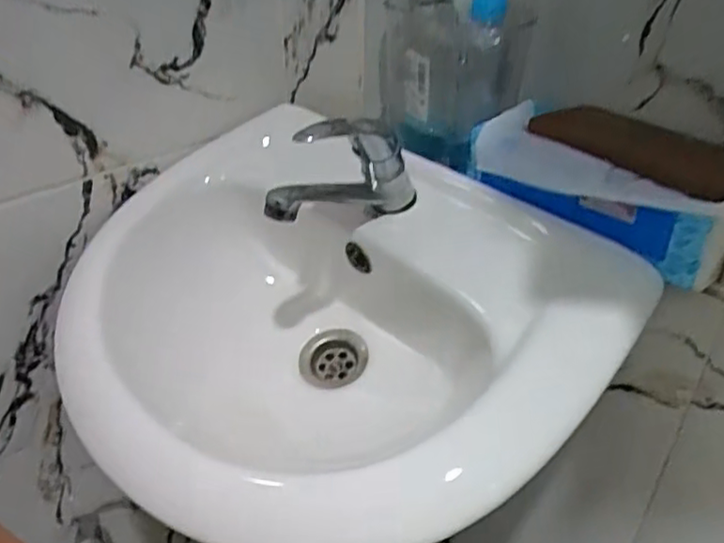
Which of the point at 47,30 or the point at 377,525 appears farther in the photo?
the point at 47,30

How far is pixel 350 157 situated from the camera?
487mm

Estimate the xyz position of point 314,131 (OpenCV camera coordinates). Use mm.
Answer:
(-33, -97, 455)

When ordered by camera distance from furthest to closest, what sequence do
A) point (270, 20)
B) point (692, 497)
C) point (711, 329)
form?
point (270, 20), point (692, 497), point (711, 329)

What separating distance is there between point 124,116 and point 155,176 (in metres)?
0.059

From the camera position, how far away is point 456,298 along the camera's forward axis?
0.534m

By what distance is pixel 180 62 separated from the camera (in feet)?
1.866

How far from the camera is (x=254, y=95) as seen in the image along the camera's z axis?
644mm

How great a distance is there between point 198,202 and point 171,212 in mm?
27

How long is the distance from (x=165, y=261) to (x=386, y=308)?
204 millimetres

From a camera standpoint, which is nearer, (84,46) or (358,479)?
(358,479)

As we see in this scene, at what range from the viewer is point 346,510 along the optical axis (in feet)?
1.199

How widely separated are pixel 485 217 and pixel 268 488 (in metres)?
0.250

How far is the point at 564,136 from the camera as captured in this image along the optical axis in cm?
48.7

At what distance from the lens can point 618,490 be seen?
0.561 meters

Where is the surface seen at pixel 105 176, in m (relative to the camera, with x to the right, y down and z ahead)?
(-0.227, -0.085, 0.577)

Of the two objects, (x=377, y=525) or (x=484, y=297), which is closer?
(x=377, y=525)

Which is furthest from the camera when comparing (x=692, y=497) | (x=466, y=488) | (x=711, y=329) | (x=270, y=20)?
(x=270, y=20)

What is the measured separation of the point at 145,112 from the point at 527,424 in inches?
17.02

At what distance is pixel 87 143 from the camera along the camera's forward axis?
21.77 inches

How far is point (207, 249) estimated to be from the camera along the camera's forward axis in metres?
0.597

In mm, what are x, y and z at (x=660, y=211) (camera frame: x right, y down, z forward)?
(182, -36, 406)

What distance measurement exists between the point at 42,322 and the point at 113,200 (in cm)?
13.1
